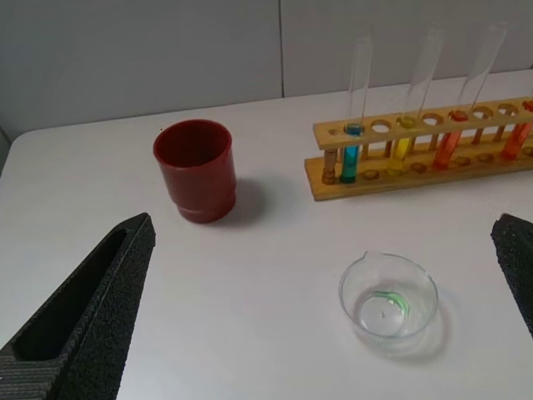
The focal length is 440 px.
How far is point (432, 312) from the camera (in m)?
0.407
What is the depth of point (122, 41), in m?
0.547
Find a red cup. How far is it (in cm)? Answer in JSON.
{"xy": [194, 143], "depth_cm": 49.5}
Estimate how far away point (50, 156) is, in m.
0.578
